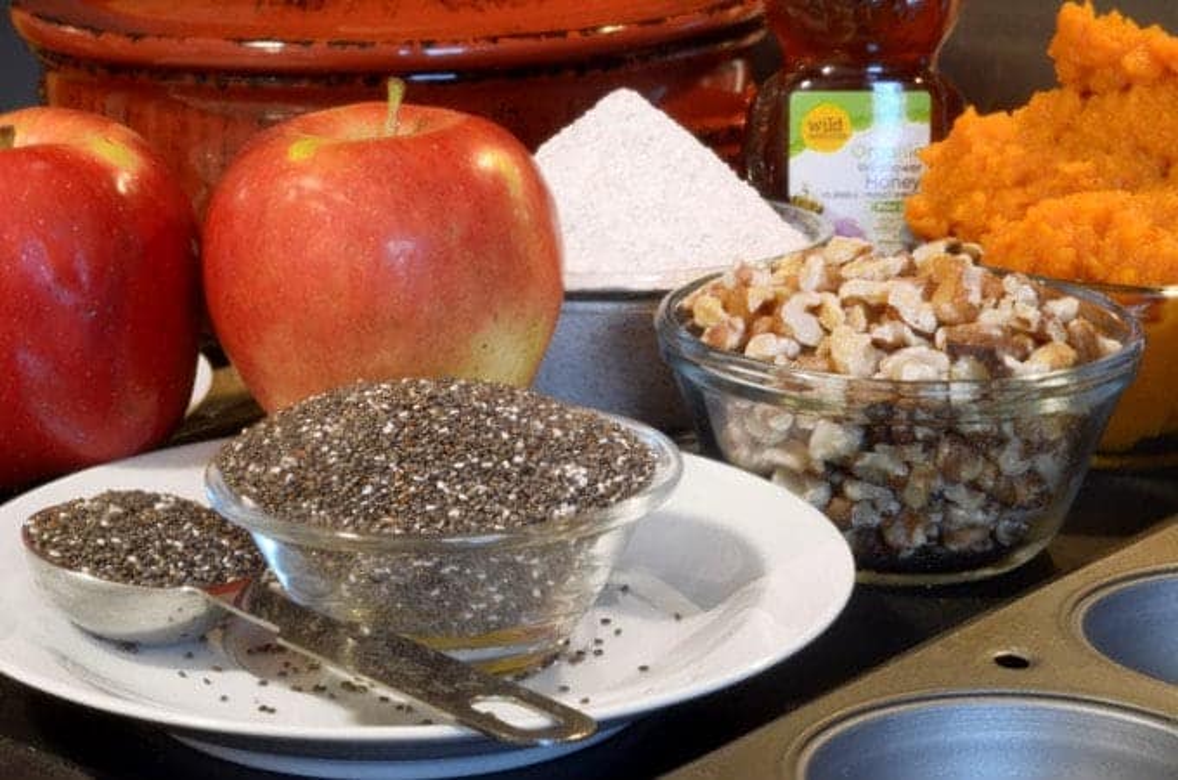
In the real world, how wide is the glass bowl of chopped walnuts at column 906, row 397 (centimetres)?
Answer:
9.5
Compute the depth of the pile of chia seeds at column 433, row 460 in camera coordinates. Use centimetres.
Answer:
59.5
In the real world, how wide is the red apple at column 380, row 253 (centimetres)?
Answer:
7.9
